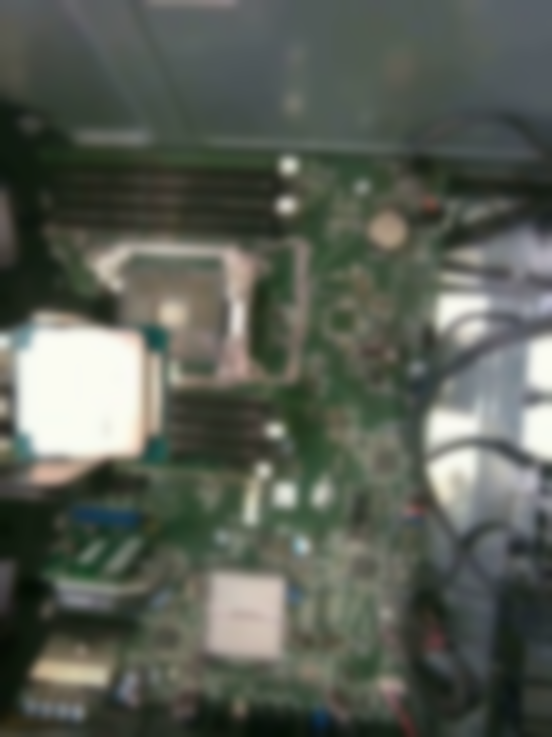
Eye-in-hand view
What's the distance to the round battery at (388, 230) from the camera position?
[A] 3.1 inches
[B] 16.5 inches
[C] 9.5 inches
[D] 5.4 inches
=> C
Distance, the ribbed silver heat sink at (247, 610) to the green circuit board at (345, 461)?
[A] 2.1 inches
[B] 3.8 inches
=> B
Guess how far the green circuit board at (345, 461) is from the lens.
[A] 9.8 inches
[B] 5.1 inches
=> A
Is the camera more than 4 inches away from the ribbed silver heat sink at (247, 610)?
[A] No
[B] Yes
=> B
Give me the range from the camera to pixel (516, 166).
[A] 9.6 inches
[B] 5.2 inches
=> A
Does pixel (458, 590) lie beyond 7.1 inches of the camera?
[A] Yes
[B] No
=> A
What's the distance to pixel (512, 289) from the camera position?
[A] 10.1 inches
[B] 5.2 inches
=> A
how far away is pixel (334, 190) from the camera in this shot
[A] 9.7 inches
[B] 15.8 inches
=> A
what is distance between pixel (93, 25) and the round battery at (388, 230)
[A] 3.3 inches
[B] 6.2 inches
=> B
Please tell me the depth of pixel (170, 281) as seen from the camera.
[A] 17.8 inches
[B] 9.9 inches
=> B
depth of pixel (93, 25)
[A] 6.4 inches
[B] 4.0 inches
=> A
